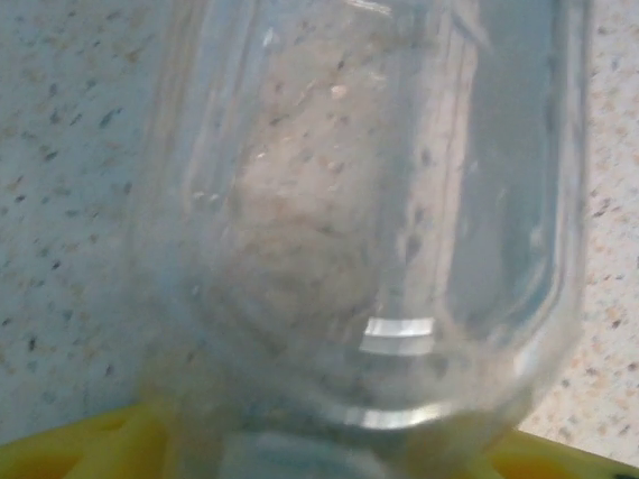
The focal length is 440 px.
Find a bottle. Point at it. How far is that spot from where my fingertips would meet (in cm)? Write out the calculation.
Where the fingertips would meet: pixel (286, 426), depth ≈ 9.3 cm
Bottle: pixel (355, 238), depth ≈ 10.3 cm
Forward = object depth − fingertip depth = 10.3 − 9.3 = 1.0 cm
Right of the fingertips ≈ 1.7 cm
Down from the fingertips ≈ -4.1 cm
Straight-line distance = √(forward² + right² + down²) = √(1.0² + 1.7² + (-4.1)²) = 4.5 cm
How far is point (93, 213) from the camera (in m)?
0.101
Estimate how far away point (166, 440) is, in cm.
9.1
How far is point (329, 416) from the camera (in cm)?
9.4
